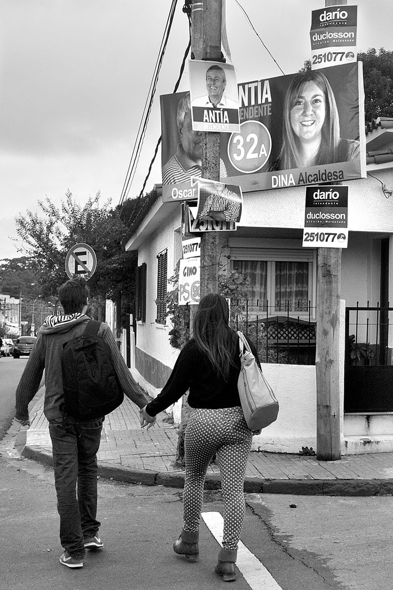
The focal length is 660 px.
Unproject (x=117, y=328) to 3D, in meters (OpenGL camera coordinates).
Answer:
(-3.05, -1.31, -25.47)

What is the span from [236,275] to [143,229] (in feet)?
21.2

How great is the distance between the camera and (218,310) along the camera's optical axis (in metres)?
4.36

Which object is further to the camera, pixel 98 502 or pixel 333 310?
pixel 333 310

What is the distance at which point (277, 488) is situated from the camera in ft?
21.4

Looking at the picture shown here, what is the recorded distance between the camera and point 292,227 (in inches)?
357

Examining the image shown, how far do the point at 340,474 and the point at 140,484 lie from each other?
2083mm

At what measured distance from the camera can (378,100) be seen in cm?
2406

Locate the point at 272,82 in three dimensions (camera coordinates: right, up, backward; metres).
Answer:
(1.00, 2.83, -8.76)

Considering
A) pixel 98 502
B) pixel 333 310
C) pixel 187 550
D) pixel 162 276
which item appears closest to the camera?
pixel 187 550

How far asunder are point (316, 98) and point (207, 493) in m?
4.81

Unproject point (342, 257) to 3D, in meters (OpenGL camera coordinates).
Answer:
(2.39, 0.62, -10.76)

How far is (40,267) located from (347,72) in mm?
12972

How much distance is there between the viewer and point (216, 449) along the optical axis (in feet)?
14.1

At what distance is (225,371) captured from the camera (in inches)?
168

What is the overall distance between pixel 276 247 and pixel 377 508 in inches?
214

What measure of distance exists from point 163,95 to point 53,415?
5.42 m

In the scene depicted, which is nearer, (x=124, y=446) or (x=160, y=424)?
(x=124, y=446)

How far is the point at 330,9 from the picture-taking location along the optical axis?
23.4 feet

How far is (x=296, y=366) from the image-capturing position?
26.3 feet

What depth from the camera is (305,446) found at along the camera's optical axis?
7.96 metres

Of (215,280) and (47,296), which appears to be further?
(47,296)

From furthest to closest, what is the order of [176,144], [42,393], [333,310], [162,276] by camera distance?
[42,393]
[162,276]
[176,144]
[333,310]
